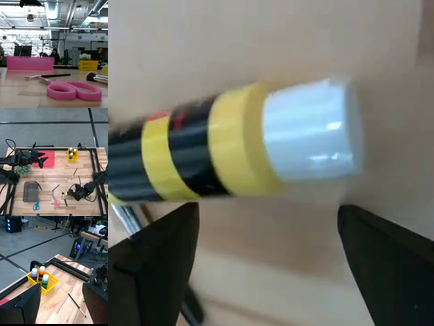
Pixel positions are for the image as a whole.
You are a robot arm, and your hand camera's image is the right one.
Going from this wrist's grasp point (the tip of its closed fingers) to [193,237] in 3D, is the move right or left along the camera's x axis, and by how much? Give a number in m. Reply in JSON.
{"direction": "left", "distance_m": 0.026}

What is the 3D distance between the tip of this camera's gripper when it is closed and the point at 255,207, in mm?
14

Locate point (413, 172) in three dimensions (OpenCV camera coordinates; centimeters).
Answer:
(4.4, 0.3, 9.6)

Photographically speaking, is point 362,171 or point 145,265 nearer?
point 145,265

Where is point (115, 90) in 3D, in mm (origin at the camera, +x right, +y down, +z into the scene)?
(-66, -31, 120)

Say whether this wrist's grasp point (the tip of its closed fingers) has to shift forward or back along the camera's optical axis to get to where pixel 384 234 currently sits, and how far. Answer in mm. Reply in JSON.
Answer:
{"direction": "back", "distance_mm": 27}

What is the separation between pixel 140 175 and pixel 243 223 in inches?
2.01

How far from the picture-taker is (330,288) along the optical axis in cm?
12.7

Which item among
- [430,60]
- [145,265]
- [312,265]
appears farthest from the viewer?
[312,265]

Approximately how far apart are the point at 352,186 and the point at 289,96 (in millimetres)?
43

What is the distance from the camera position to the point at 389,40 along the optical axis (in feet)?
0.270

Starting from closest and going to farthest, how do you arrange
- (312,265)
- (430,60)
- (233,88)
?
(430,60) < (233,88) < (312,265)

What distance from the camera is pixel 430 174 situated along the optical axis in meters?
0.094

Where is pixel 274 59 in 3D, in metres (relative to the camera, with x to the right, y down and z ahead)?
(0.001, -0.033, 0.094)

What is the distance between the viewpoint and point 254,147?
3.04 inches

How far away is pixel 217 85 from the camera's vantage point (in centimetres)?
10.4

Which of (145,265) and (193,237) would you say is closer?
(145,265)

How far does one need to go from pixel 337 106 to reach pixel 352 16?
3.0 centimetres

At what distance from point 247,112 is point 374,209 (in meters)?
0.058

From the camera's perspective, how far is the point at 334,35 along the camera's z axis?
0.282 ft

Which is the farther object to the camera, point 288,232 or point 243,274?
point 243,274

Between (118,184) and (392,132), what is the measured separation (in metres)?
0.092

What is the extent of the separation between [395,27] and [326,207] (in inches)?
2.41

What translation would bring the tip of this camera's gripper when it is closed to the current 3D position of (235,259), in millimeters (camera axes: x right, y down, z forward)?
(-17, 27, 30)

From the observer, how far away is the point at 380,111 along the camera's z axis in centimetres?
9.1

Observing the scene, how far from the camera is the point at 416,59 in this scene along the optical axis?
82mm

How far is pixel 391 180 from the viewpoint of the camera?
0.325ft
